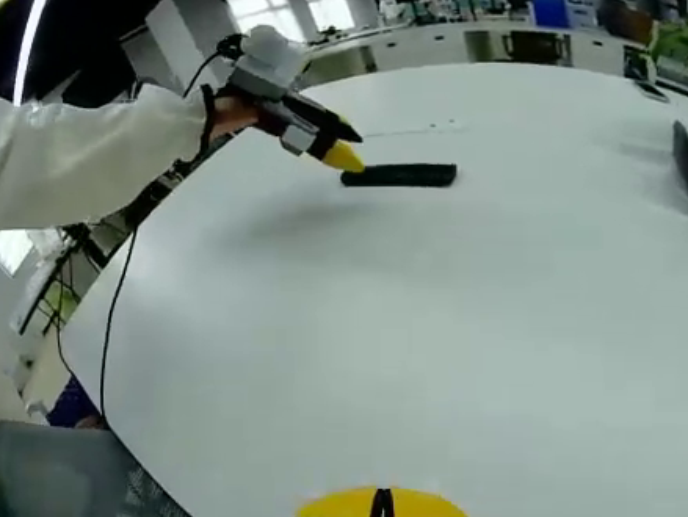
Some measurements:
point (380,143) z distance from camera (m): 0.517
lens-to-point (265,198) distance (m): 0.510
distance from point (162,231) to point (265,198) (m): 0.287
point (162,231) observed depth (m): 0.628
point (345,263) observed depth (m): 0.322
